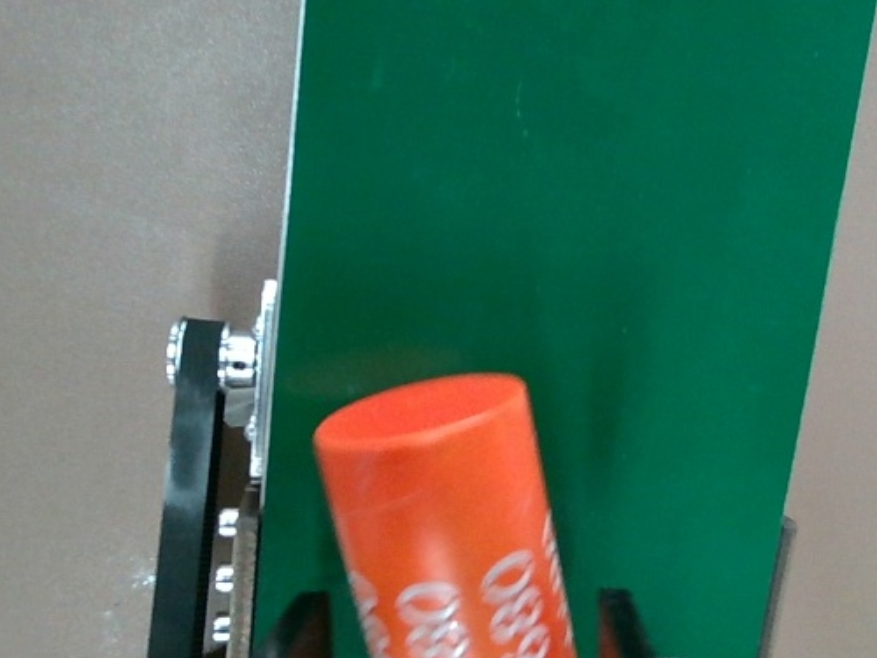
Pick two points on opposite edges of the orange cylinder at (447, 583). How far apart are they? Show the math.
Real size ~ 4.3 cm
Opposite edges: (354, 601), (557, 563)
Size in pixels = sqrt((557 - 354)**2 + (601 - 563)**2) = 207 px
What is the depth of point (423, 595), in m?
0.129
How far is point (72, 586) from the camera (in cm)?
21.8
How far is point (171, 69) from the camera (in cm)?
20.4
